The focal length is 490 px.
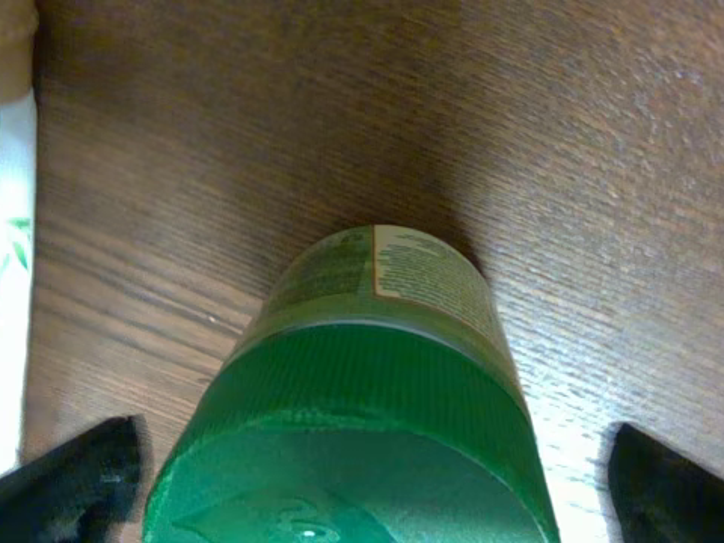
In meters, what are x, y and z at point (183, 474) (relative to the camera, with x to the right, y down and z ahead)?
(-0.025, 0.029, 0.069)

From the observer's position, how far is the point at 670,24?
11.5 cm

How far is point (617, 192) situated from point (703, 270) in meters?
0.035

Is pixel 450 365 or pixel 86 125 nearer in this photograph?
pixel 450 365

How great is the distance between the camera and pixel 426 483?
0.215 feet

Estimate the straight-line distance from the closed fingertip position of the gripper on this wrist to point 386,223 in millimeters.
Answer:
66

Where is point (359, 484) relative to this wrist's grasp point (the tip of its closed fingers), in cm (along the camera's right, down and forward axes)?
(0.0, -0.5, -2.8)

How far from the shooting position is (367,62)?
125 millimetres

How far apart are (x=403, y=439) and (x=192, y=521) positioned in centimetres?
3.5

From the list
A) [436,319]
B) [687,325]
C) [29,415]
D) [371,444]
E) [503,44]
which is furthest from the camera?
[29,415]

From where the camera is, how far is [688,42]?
0.116m

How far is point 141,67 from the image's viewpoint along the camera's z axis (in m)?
0.131

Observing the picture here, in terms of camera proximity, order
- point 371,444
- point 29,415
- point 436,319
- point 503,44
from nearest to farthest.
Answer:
point 371,444
point 436,319
point 503,44
point 29,415

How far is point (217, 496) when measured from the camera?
0.070 meters

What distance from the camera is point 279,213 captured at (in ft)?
0.466

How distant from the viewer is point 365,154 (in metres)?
0.133

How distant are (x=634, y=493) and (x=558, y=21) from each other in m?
0.104

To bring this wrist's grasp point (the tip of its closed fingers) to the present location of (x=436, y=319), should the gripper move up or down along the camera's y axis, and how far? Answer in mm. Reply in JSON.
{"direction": "up", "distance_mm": 26}

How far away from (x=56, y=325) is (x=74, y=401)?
32 mm

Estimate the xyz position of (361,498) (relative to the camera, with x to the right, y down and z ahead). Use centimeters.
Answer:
(0.0, 3.1, 6.8)

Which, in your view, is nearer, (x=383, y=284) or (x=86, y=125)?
(x=383, y=284)

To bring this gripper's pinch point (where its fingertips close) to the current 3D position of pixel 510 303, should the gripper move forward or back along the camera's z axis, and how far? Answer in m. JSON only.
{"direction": "forward", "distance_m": 0.050}

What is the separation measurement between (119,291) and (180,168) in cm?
4.8

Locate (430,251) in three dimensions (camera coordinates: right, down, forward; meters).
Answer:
(0.017, -0.005, 0.124)

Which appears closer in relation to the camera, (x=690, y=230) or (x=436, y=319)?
(x=436, y=319)

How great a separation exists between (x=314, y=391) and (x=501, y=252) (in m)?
0.088

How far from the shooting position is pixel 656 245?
0.134 m
